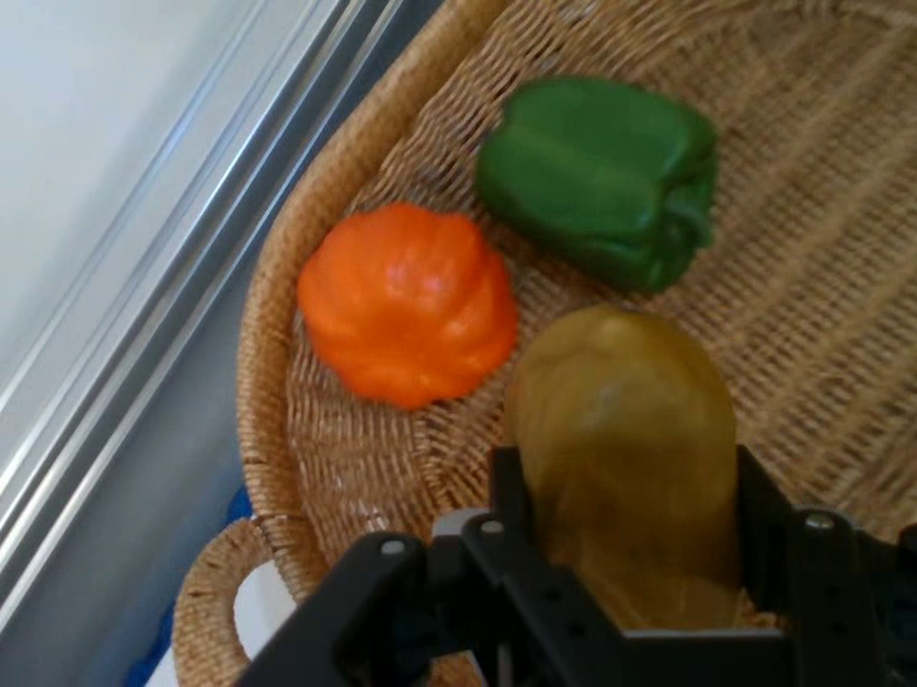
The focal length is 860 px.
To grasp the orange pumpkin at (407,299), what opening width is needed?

7.9 cm

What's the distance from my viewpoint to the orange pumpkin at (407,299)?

31.2 cm

